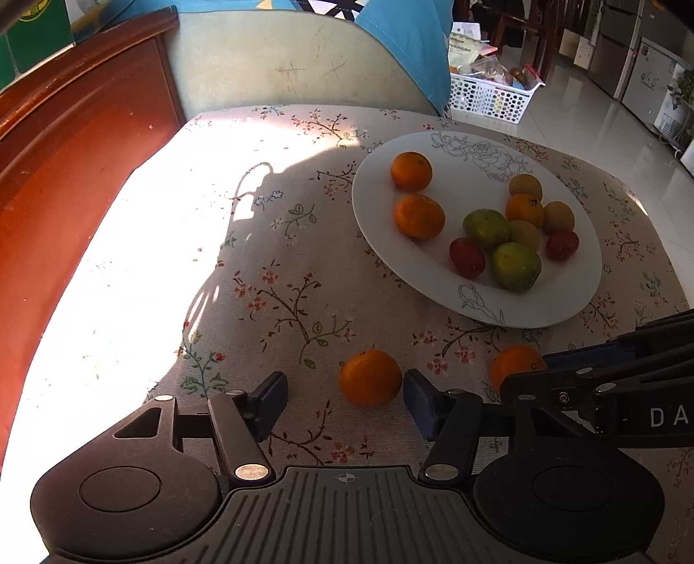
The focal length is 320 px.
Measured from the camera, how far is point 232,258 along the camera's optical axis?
0.210 meters

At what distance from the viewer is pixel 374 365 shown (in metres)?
0.148

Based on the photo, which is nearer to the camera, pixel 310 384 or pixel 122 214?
pixel 310 384

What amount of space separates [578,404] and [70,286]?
34.1cm

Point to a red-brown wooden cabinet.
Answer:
(65, 173)

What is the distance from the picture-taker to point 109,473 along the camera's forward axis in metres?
0.049

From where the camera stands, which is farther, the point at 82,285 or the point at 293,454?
the point at 82,285

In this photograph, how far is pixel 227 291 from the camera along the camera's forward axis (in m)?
0.197

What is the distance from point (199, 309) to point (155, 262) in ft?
0.211

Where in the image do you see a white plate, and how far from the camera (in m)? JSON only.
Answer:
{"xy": [572, 277], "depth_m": 0.189}

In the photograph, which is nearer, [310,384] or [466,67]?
[310,384]

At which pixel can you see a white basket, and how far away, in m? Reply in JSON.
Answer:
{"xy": [490, 98], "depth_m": 0.934}

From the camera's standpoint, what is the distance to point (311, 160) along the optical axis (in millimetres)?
264

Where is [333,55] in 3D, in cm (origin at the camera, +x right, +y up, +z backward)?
(-1.5, 25.2, -26.5)

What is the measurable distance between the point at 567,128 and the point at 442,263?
1.499m

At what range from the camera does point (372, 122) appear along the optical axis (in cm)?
29.2

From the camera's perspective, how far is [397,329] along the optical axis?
0.183 metres

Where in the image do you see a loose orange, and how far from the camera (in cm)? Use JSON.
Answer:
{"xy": [370, 378], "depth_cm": 14.6}

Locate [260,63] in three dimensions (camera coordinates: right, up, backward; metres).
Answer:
(-0.096, 0.260, -0.277)

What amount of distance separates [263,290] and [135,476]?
0.154 metres

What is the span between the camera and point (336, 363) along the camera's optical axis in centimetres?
17.3
